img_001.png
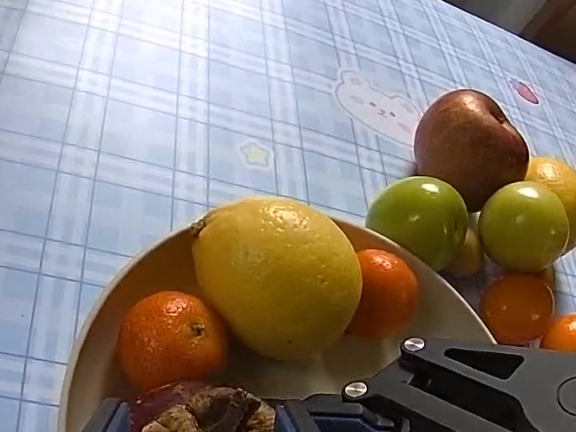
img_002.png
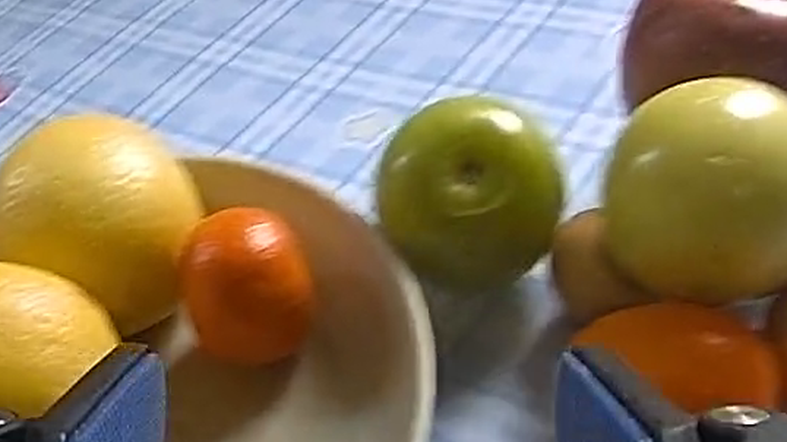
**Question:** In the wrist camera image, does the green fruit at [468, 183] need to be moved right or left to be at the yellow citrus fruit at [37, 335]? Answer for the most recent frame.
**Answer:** left

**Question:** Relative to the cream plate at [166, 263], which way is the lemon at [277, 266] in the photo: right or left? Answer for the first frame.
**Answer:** right

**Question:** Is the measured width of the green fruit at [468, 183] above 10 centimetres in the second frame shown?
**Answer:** no

